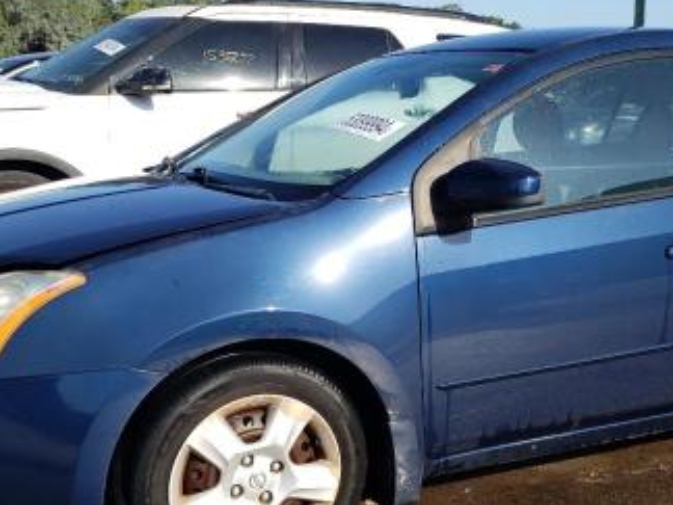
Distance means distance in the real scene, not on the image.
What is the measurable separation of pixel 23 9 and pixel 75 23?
403cm

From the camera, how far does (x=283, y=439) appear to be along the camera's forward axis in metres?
3.21

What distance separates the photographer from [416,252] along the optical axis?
10.9 ft

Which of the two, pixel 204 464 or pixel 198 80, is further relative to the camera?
pixel 198 80

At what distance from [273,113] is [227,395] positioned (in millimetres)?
1631

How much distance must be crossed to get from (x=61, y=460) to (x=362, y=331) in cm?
87

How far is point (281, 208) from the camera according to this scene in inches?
132

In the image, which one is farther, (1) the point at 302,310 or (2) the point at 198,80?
(2) the point at 198,80

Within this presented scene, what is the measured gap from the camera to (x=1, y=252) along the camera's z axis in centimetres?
324

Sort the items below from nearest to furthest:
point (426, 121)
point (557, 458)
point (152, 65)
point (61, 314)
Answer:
1. point (61, 314)
2. point (426, 121)
3. point (557, 458)
4. point (152, 65)

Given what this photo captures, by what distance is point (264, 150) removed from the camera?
4.13m

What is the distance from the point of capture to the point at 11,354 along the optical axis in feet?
9.79

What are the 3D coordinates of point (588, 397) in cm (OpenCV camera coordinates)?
(81, 46, 362)

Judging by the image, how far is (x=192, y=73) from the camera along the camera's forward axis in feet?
24.6

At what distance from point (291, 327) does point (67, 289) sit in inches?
23.3

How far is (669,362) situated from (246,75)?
453 centimetres

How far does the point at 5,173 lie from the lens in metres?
6.94

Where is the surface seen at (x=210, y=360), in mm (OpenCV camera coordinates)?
(-338, 294, 3137)

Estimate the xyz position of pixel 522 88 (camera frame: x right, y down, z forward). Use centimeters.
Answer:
(59, -52, 365)

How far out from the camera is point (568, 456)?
4.34 m

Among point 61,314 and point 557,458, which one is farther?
point 557,458

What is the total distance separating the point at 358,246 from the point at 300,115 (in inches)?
43.7

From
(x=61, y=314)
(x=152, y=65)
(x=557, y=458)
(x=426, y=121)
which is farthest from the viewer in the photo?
(x=152, y=65)
